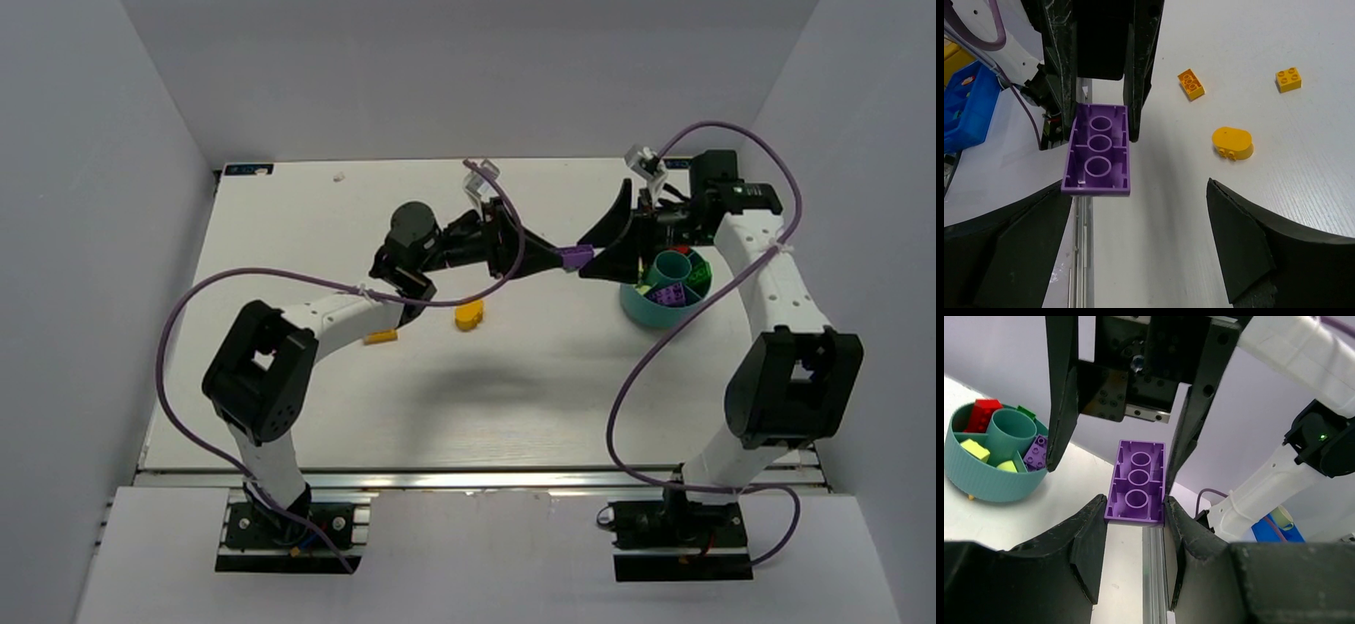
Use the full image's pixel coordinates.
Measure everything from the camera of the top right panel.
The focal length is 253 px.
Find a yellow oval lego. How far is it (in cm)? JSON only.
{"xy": [1233, 142], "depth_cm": 39.4}
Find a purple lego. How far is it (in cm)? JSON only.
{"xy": [1098, 149], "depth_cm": 14.6}
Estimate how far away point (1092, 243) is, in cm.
45.9
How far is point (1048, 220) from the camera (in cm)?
11.7
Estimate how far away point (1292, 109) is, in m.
0.409
